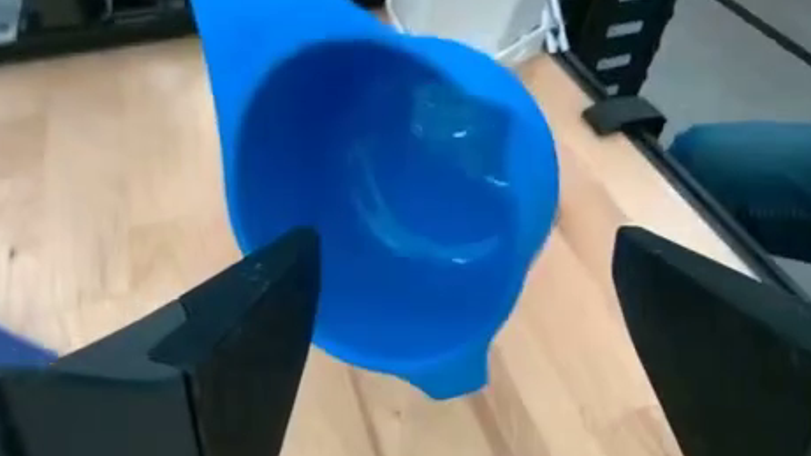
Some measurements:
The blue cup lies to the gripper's left.
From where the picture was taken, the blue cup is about 6.0 in away.
